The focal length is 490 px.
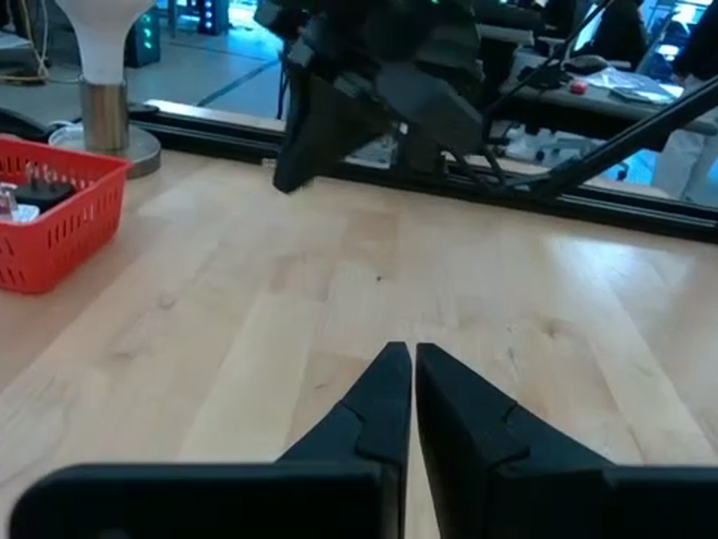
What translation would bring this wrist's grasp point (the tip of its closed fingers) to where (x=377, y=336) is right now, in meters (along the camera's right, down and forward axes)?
(0.000, 0.023, 0.203)

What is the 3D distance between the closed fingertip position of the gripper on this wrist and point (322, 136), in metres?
0.194

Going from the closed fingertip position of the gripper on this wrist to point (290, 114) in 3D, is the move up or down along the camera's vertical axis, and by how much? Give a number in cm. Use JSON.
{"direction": "up", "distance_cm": 10.9}

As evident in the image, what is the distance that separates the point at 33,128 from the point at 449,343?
1.423ft

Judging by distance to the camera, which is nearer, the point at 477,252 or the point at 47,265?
the point at 47,265

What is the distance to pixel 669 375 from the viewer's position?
320 millimetres

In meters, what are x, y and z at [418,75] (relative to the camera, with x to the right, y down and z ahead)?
(0.025, -0.082, 0.205)

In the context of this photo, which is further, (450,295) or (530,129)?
(530,129)

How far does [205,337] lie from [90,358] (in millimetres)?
61

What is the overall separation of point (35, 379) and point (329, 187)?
12.86 inches

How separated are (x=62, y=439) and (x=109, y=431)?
0.064ft

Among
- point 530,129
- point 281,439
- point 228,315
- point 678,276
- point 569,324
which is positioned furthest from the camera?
point 530,129

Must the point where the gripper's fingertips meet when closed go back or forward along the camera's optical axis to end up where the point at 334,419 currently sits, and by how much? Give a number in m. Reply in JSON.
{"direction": "back", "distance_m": 0.039}

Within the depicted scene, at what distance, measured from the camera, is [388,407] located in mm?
74

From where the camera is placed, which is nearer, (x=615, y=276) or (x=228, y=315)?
(x=228, y=315)

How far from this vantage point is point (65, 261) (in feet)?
1.019

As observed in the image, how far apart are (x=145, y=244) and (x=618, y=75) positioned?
105.2 centimetres

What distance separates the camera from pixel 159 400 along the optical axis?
0.804 ft

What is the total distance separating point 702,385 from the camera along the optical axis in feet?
1.036

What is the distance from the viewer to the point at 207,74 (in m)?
3.763

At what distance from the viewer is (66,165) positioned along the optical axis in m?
0.350

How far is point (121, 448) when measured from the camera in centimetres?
21.9

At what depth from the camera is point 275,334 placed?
30.0cm

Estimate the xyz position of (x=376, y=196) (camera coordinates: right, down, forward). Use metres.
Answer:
(0.018, -0.075, 0.505)

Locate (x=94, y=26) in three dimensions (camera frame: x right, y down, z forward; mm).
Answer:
(-215, -198, 396)

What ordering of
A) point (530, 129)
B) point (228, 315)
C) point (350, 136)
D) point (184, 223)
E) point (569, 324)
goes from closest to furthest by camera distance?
point (350, 136) → point (228, 315) → point (569, 324) → point (184, 223) → point (530, 129)

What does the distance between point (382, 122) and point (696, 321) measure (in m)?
0.312
